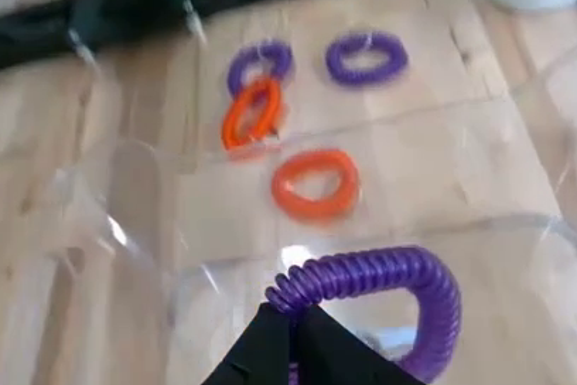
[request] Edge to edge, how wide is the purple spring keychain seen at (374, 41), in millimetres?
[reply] Best guess: 55 millimeters.
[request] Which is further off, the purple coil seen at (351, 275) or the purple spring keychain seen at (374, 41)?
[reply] The purple spring keychain is further away.
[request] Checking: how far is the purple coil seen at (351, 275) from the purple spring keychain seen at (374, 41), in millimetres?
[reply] My estimate is 286 millimeters.
